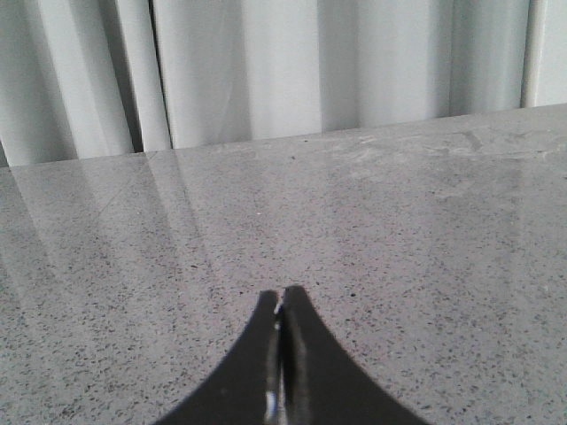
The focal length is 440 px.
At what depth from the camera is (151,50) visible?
2.032 feet

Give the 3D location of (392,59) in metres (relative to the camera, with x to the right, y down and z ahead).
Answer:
(0.163, -0.207, 0.636)

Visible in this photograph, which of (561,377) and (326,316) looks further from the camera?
(326,316)

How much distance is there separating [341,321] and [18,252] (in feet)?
1.01

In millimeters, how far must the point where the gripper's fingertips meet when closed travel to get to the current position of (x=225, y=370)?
43

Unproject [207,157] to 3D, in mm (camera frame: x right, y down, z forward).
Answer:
(-102, -63, 612)

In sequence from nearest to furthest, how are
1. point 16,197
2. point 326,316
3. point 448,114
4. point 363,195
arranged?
point 326,316 < point 363,195 < point 16,197 < point 448,114

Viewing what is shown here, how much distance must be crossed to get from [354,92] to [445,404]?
53.7cm

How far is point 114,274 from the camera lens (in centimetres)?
34.1

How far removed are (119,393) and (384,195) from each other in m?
0.29

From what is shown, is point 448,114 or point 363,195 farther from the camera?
point 448,114

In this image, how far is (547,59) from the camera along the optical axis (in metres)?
0.61

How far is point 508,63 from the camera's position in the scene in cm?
62.6

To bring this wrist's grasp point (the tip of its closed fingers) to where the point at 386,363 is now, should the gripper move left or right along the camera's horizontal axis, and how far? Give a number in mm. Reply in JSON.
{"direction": "right", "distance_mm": 52}

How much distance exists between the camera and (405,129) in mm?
626

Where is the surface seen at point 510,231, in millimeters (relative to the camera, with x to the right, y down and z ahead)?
(174, 22, 332)

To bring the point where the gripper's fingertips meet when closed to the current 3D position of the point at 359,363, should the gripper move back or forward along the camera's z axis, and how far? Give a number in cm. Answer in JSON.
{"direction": "forward", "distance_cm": 11.1}

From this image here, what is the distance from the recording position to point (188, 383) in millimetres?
228

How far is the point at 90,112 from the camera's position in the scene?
2.138ft

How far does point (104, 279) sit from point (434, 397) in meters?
0.25

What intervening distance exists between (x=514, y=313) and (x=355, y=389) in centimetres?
21.8

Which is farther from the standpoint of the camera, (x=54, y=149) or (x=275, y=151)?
(x=54, y=149)

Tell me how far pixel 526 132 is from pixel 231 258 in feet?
1.38

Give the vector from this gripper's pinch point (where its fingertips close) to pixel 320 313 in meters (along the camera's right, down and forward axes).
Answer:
(0.021, 0.036, 0.151)

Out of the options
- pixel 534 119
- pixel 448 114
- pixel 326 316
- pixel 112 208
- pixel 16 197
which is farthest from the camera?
pixel 448 114

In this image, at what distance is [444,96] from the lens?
0.67 m

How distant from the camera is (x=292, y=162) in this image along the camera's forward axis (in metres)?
0.55
